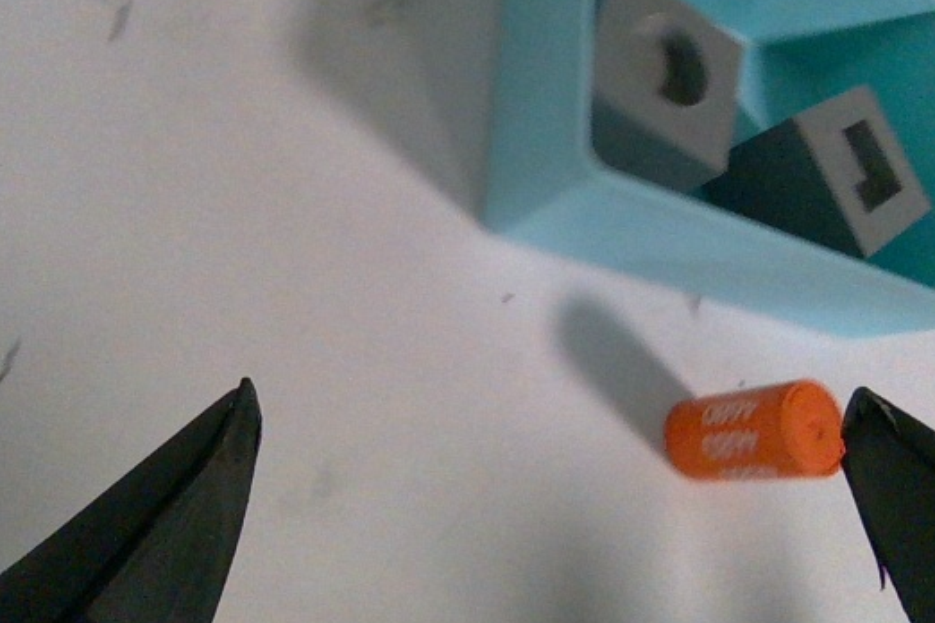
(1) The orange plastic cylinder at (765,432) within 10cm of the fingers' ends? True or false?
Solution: false
